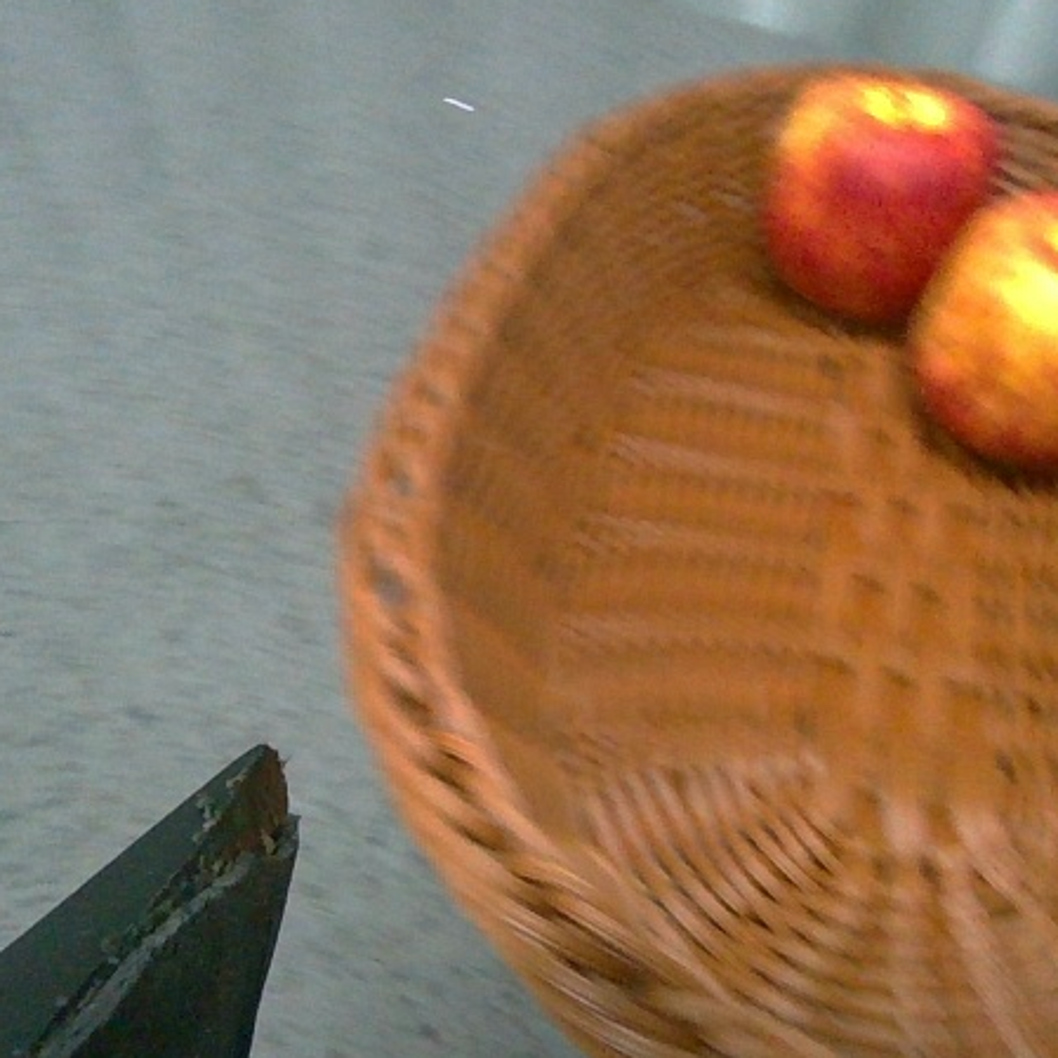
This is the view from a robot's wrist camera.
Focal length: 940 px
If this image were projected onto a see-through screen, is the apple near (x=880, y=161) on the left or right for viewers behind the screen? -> left
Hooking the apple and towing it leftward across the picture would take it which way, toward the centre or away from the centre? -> toward the centre
